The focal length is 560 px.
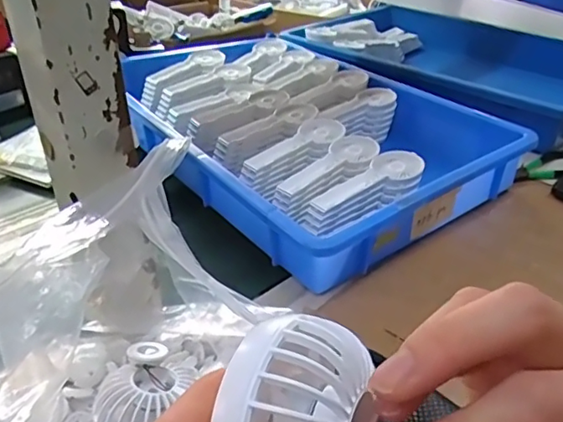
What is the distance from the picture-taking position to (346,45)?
987mm

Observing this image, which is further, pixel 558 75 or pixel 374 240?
pixel 558 75

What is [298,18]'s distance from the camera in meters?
1.214

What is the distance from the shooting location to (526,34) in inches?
44.24

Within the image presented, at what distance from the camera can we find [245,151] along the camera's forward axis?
0.703m

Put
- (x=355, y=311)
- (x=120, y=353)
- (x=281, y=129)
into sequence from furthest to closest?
(x=281, y=129), (x=355, y=311), (x=120, y=353)

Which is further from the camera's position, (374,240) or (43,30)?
(374,240)

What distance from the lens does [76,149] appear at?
31.2 centimetres

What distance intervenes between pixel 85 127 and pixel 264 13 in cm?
87.4

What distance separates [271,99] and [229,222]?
229 mm

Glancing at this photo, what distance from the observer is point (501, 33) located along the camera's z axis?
3.662 feet

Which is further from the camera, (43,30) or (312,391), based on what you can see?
(43,30)

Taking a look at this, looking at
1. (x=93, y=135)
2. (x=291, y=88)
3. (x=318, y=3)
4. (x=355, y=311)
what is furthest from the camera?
(x=318, y=3)

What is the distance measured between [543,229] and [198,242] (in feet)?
1.315

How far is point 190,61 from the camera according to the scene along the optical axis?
2.884ft

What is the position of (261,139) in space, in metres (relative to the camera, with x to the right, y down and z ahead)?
(-0.025, -0.091, 0.708)

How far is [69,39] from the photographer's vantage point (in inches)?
11.22

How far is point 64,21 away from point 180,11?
37.09 inches

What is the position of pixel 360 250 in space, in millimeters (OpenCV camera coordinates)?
(77, 39, 542)

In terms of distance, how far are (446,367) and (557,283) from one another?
49.0 cm

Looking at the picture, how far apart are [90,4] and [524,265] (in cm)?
49.7

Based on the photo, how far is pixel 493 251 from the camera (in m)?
0.596

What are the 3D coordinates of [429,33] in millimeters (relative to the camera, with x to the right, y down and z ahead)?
(315, -379, 1176)
